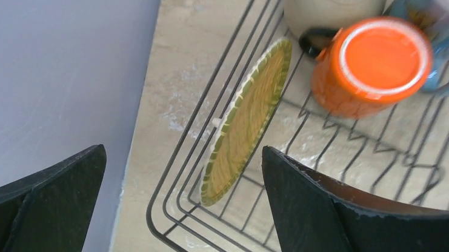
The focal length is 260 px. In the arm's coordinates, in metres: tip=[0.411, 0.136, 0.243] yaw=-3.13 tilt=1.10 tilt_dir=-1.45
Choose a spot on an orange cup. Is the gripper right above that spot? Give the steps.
Orange cup: pixel (374, 56)
Going straight down, the gripper lands at: (222, 165)
Gap right in the picture ≈ 0.154 m
Gap up in the picture ≈ 0.093 m
Picture right, in the arm's axes = (cos(yaw), sin(yaw)) = (cos(-3.13), sin(-3.13)) = (-1.000, -0.012)
Picture up, in the arm's axes = (-sin(yaw), cos(yaw)) = (0.012, -1.000)
Move = gap right · picture right + gap up · picture up = 0.154 · (-1.000, -0.012) + 0.093 · (0.012, -1.000) = (-0.153, -0.095) m
New position = tip + move = (0.411, 0.136) + (-0.153, -0.095) = (0.258, 0.041) m
Distance to move = √((-0.153)² + (-0.095)²) = 0.180 m
Lined up (within 0.02 m)? 0.180 ≥ 0.02, so no
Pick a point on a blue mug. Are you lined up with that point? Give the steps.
Blue mug: pixel (419, 6)
Going straight down, the gripper lands at: (222, 165)
Gap right in the picture ≈ 0.194 m
Gap up in the picture ≈ 0.136 m
Picture right, in the arm's axes = (cos(yaw), sin(yaw)) = (cos(-3.13), sin(-3.13)) = (-1.000, -0.012)
Picture up, in the arm's axes = (-sin(yaw), cos(yaw)) = (0.012, -1.000)
Move = gap right · picture right + gap up · picture up = 0.194 · (-1.000, -0.012) + 0.136 · (0.012, -1.000) = (-0.192, -0.138) m
New position = tip + move = (0.411, 0.136) + (-0.192, -0.138) = (0.219, -0.002) m
Distance to move = √((-0.192)² + (-0.138)²) = 0.236 m
Lined up (within 0.02 m)? 0.236 ≥ 0.02, so no
